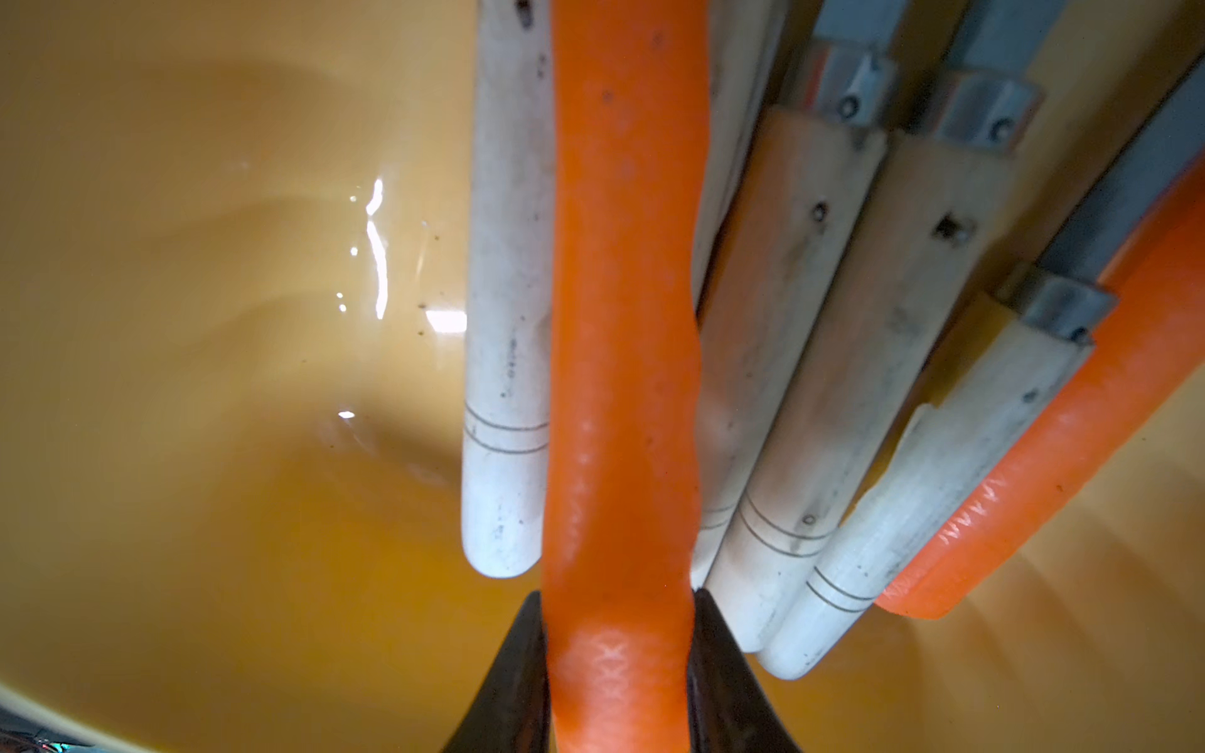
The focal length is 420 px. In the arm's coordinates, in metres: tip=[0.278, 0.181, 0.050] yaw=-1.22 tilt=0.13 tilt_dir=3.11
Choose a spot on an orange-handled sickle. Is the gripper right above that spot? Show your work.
Orange-handled sickle: pixel (619, 327)
Spot straight below the gripper: (616, 613)
Gap right in the picture ≈ 0.000 m
Gap up in the picture ≈ 0.067 m
Picture right, in the arm's axes = (cos(yaw), sin(yaw)) = (cos(-1.22), sin(-1.22)) = (0.344, -0.939)
Picture up, in the arm's axes = (-sin(yaw), cos(yaw)) = (0.939, 0.344)
Move = gap right · picture right + gap up · picture up = 0.000 · (0.344, -0.939) + 0.067 · (0.939, 0.344) = (0.063, 0.023) m
Target = tip + move = (0.278, 0.181) + (0.063, 0.023) = (0.341, 0.204) m
Length of the move = √(0.063² + 0.023²) = 0.067 m
Lined up (within 0.02 m)? 0.067 ≥ 0.02, so no
